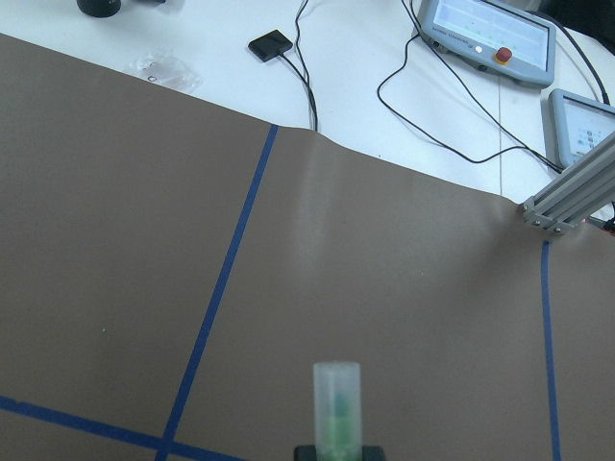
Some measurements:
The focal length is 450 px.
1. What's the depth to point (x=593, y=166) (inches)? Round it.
20 in
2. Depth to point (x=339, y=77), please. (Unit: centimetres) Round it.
83 cm
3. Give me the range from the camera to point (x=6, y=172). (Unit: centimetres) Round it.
49 cm
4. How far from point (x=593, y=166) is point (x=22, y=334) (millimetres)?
628 mm
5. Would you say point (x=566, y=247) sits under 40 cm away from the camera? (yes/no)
no
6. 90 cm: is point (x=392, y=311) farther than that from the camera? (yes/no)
no
